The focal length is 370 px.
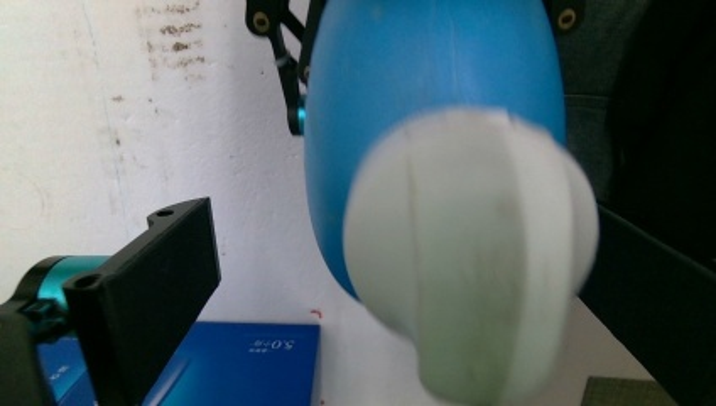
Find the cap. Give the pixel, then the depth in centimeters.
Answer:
[468,254], 5.8 centimeters

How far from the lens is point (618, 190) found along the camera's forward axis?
336 mm

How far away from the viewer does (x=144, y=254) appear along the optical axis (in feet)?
0.221

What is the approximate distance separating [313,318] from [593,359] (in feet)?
0.879

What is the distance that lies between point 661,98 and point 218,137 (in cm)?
34.2

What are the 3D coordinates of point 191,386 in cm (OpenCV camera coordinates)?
(-11.1, 12.2, 24.3)

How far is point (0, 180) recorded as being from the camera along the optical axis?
0.279 meters

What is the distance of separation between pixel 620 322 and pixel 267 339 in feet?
0.877

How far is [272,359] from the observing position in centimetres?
27.3

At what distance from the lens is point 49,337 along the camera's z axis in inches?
2.61

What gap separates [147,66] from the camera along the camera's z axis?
260 mm

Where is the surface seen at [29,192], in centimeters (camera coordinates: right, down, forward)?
(-25.5, -0.9, 28.2)

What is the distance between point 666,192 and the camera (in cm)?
29.5

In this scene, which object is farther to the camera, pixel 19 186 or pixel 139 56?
pixel 19 186

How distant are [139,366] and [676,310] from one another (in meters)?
0.098

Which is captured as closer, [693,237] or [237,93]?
[237,93]

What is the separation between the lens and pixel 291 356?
27.7 cm

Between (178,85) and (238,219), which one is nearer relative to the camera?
(178,85)
